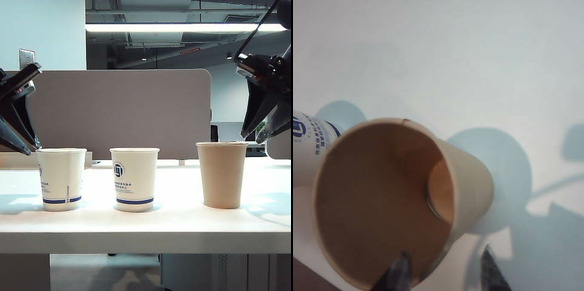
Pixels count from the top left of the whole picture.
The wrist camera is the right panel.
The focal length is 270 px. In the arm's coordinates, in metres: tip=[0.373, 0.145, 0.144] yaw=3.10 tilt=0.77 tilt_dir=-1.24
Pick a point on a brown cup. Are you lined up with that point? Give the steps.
Brown cup: pixel (385, 207)
Spot straight below the gripper: (511, 219)
Gap right in the picture: about -0.065 m
Gap up in the picture: about 0.009 m
Picture right, in the arm's axes = (cos(yaw), sin(yaw)) = (cos(3.10), sin(3.10)) = (-0.999, 0.042)
Picture up, in the arm's axes = (-sin(yaw), cos(yaw)) = (-0.042, -0.999)
Move = gap right * picture right + gap up * picture up = -0.065 * (-0.999, 0.042) + 0.009 * (-0.042, -0.999) = (0.065, -0.012) m
Target = tip + move = (0.373, 0.145) + (0.065, -0.012) = (0.438, 0.133) m
Distance to move = sqrt(0.065^2 + (-0.012)^2) = 0.066 m
Lined up (within 0.02 m)? 0.066 >= 0.02, so no
